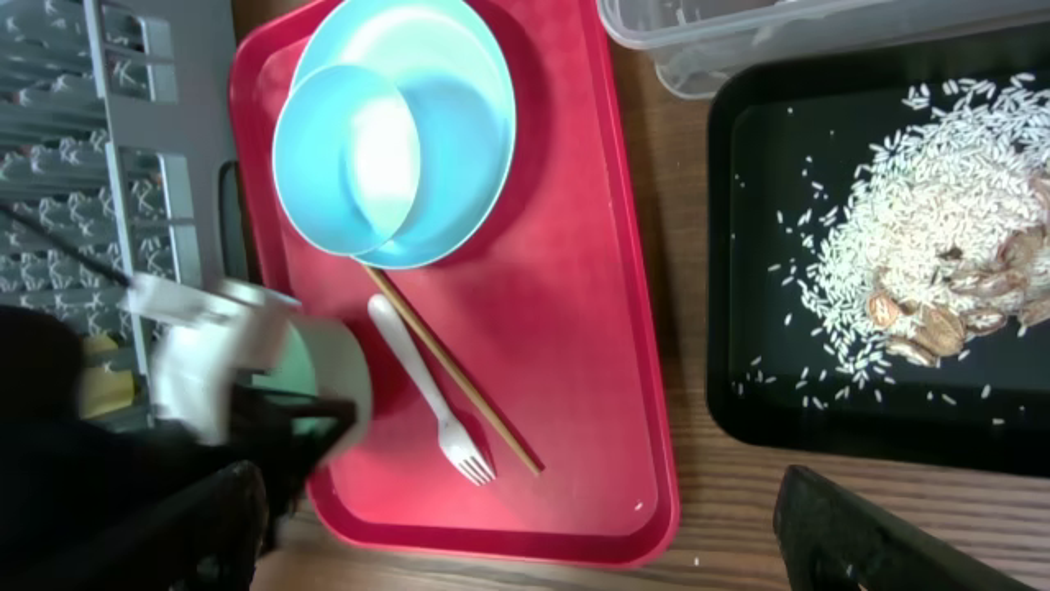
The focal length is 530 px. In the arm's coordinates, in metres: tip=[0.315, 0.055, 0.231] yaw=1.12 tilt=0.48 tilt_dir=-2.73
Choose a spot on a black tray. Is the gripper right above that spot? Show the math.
Black tray: at (840, 91)
Where the gripper would land: (671, 309)
Offset right in the image ≈ 0.079 m
Offset up in the image ≈ 0.116 m
Image right, in the arm's axes = (cos(yaw), sin(yaw)) = (cos(1.12), sin(1.12)) = (0.436, 0.900)
Image up, in the arm's axes = (-sin(yaw), cos(yaw)) = (-0.900, 0.436)
Move = offset right × image right + offset up × image up = 0.079 × (0.436, 0.900) + 0.116 × (-0.900, 0.436) = (-0.070, 0.122) m
Goal = tip + move = (0.315, 0.055) + (-0.070, 0.122) = (0.245, 0.177) m
Distance to move = √((-0.070)² + 0.122²) = 0.141 m
Lined up (within 0.02 m)? 0.141 ≥ 0.02, so no
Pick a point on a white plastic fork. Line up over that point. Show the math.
White plastic fork: at (465, 457)
Where the gripper would land: (671, 309)
Offset right in the image ≈ -0.136 m
Offset up in the image ≈ -0.112 m
Image right, in the arm's axes = (cos(yaw), sin(yaw)) = (cos(1.12), sin(1.12)) = (0.436, 0.900)
Image up, in the arm's axes = (-sin(yaw), cos(yaw)) = (-0.900, 0.436)
Move = offset right × image right + offset up × image up = -0.136 × (0.436, 0.900) + (-0.112) × (-0.900, 0.436) = (0.042, -0.171) m
Goal = tip + move = (0.315, 0.055) + (0.042, -0.171) = (0.357, -0.116) m
Distance to move = √(0.042² + (-0.171)²) = 0.176 m
Lined up already (within 0.02 m)? 0.176 ≥ 0.02, so no
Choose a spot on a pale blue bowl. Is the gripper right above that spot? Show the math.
Pale blue bowl: at (345, 137)
Where the gripper would land: (671, 309)
Offset right in the image ≈ -0.231 m
Offset up in the image ≈ 0.113 m
Image right, in the arm's axes = (cos(yaw), sin(yaw)) = (cos(1.12), sin(1.12)) = (0.436, 0.900)
Image up, in the arm's axes = (-sin(yaw), cos(yaw)) = (-0.900, 0.436)
Move = offset right × image right + offset up × image up = -0.231 × (0.436, 0.900) + 0.113 × (-0.900, 0.436) = (-0.202, -0.159) m
Goal = tip + move = (0.315, 0.055) + (-0.202, -0.159) = (0.113, -0.104) m
Distance to move = √((-0.202)² + (-0.159)²) = 0.257 m
Lined up (within 0.02 m)? 0.257 ≥ 0.02, so no
